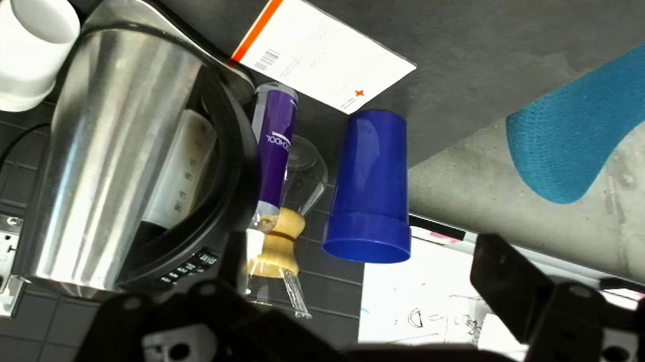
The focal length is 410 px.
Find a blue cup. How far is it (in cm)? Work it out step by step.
Position in the image: (368, 185)
Edge pixels: (366, 263), (372, 110)
Span in pixels = √((372 − 366)² + (263 − 110)²) = 153 px
Physical span ≈ 16.4 cm
Depth = focal length × physical span ÷ span in pixels = 410 × 16.4 ÷ 153 = 43.9 cm
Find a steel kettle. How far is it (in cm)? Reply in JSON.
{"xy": [93, 152], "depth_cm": 33.3}
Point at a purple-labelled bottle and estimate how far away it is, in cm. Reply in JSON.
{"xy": [278, 140], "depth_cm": 39.9}
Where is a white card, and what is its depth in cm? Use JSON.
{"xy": [327, 57], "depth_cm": 37.6}
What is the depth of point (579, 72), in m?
0.35
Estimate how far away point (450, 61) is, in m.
0.36
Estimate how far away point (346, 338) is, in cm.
56.8
